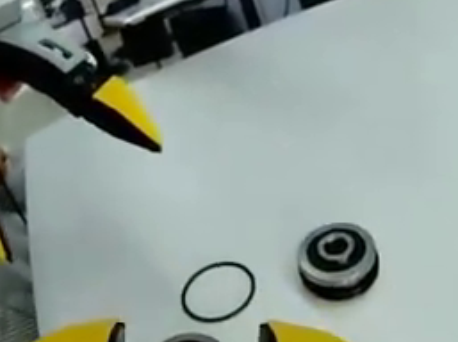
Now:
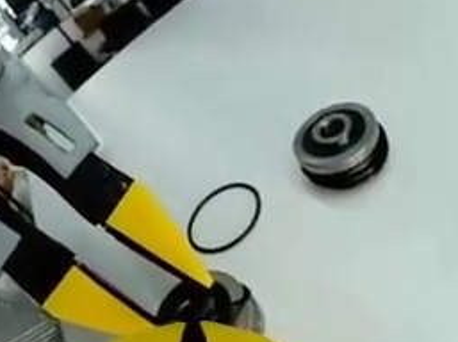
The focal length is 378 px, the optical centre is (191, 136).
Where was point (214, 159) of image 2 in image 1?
[220, 226]
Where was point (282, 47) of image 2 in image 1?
[305, 137]
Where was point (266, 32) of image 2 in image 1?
[292, 115]
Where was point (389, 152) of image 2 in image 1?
[378, 276]
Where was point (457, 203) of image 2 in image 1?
[420, 337]
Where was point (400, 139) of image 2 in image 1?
[389, 267]
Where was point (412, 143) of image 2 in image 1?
[398, 274]
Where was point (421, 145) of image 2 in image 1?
[405, 277]
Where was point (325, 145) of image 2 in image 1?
[326, 260]
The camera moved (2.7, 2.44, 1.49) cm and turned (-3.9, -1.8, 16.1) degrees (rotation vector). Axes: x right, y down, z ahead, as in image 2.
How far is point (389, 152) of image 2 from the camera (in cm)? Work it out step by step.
Match in image 1: (378, 276)
Lens distortion: too large to triangulate
Estimated depth ≈ 15.9 cm
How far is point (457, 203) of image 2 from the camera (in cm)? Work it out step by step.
Match in image 1: (420, 337)
Lens distortion: too large to triangulate
Estimated depth ≈ 11.9 cm
